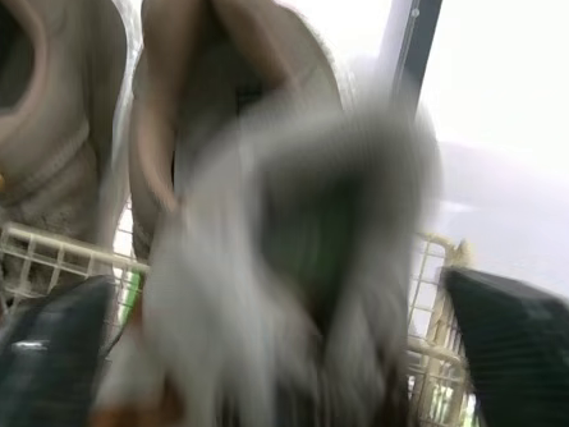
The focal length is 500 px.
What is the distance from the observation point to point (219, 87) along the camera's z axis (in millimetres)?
170

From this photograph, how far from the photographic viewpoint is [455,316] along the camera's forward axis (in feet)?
0.332

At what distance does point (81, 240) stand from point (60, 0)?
9.2 centimetres

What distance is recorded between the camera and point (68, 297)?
0.288 ft

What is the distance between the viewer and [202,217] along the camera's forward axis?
0.288ft

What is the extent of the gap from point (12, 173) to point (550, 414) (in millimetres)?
166

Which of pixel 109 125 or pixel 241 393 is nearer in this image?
pixel 241 393

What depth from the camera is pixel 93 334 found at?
0.303 ft

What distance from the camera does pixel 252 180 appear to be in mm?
85

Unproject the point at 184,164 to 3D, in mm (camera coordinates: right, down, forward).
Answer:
(-33, -16, 162)

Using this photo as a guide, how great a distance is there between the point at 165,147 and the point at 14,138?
0.178ft

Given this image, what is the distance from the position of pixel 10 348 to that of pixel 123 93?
0.512 feet

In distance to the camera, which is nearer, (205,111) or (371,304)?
(371,304)

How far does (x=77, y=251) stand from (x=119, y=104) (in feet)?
0.227

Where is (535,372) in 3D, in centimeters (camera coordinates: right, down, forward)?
(3.7, 2.4, 7.7)

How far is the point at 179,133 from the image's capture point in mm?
168

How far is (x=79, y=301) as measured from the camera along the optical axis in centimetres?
8.9

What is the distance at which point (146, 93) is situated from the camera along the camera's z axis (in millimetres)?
166

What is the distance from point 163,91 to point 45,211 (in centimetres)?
6.0

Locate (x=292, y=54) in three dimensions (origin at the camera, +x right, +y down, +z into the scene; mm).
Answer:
(2, -50, 161)

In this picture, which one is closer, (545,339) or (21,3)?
(545,339)
